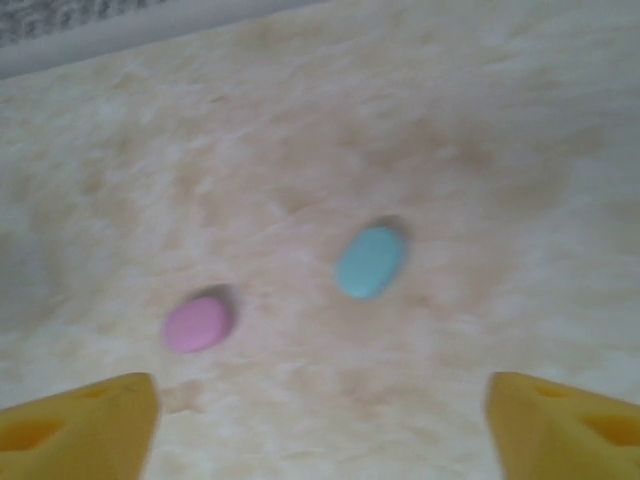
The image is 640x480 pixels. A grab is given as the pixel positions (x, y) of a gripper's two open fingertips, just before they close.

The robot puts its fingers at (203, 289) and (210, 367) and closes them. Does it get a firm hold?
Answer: Yes

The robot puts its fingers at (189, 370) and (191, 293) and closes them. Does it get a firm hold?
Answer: Yes

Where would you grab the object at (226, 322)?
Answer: [[197, 295], [210, 363]]

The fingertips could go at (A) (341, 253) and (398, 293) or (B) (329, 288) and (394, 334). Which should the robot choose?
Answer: A

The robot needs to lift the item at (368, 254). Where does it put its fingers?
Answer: [[342, 247], [405, 289]]

